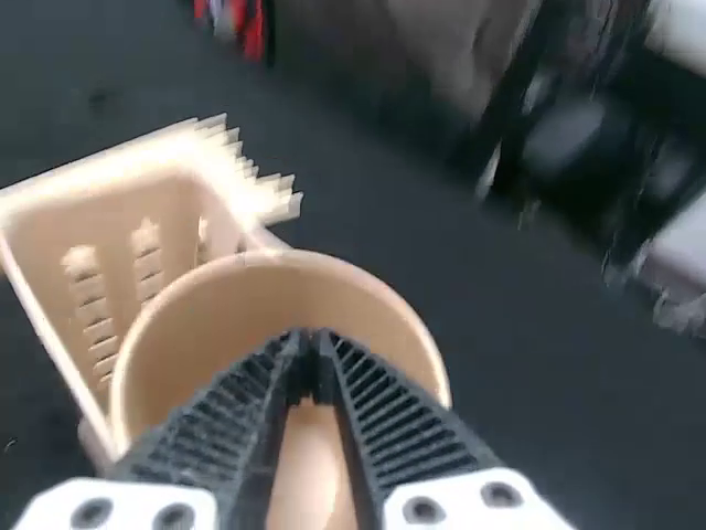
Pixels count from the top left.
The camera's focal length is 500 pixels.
### What is the distance between the camera and point (410,402)? Answer in a sentence.
It's about 0.101 metres away.

### Compute the depth of point (75,57) in camera coordinates. Tell me briefly.
0.471 metres or so.

### In this picture, how far from the camera is point (168,252)? Answer in a sentence.
Point (168,252) sits about 0.221 metres away.

### Guess how far point (603,383) is from the lens. Answer in a sentence.
I'd estimate 0.365 metres.

### depth of point (261,86)
Tell me briefly.
Roughly 0.507 metres from the viewpoint.

### Which is closest to the camera between point (293,218) and point (200,92)? Answer in a sentence.
Point (293,218) is the nearer one.

